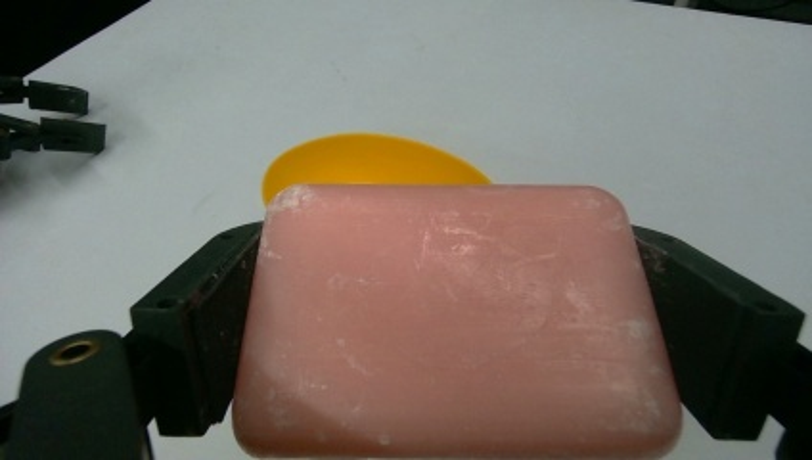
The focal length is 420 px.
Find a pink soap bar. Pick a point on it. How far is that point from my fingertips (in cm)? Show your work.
Where the fingertips would meet: at (438, 254), depth: about 11.2 cm
Pink soap bar: at (454, 338), depth: about 7.1 cm
Ahead = object depth - fingertip depth = 7.1 - 11.2 = -4.1 cm
Right of the fingertips: about 0.0 cm
Down from the fingertips: about 1.2 cm
Distance = sqrt(ahead^2 + right^2 + down^2) = sqrt((-4.1)^2 + 0.0^2 + 1.2^2) = 4.3 cm
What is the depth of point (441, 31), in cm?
36.4
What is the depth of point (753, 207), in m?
0.223
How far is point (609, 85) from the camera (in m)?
0.293
